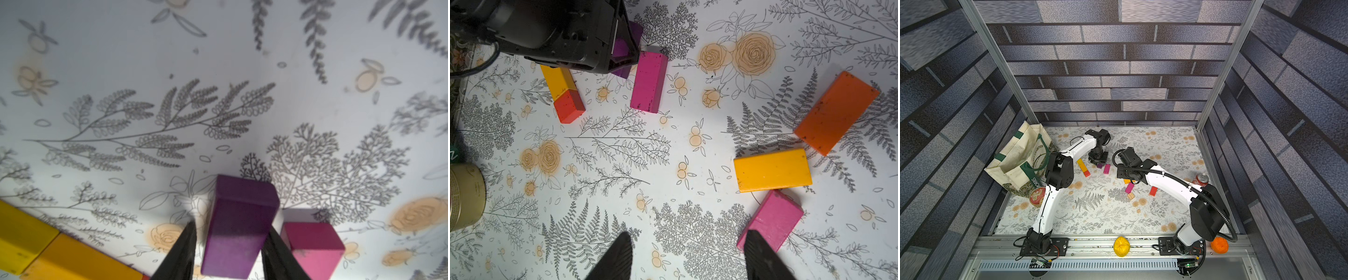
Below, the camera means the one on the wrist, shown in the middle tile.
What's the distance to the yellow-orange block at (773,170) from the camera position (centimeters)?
Around 18.4 centimeters.

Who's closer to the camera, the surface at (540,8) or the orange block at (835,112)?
The surface at (540,8), I think.

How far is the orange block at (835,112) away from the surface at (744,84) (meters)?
0.079 meters

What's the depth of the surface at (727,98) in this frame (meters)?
Depth: 0.211 meters.

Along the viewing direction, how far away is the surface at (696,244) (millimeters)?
Approximately 230 millimeters.

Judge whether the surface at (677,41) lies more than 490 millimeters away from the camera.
No.

